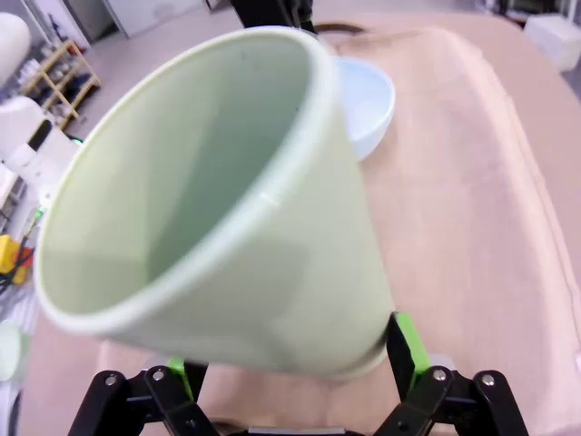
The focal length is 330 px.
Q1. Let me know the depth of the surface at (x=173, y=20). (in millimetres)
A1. 3060 mm.

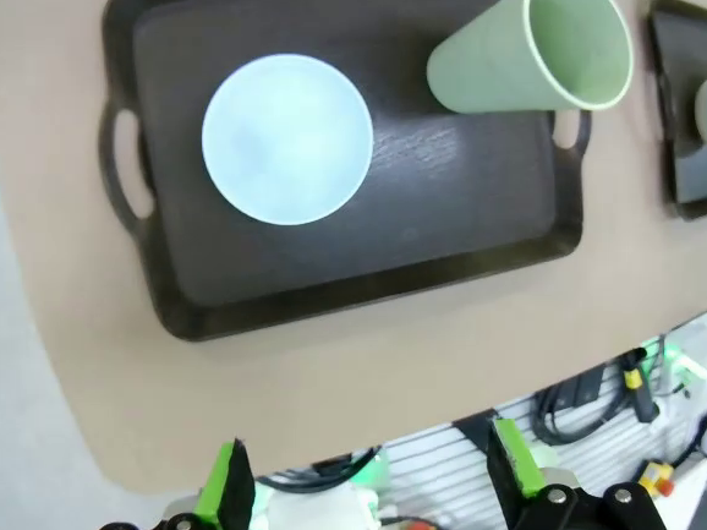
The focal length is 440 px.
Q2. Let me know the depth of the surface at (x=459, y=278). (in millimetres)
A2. 418 mm.

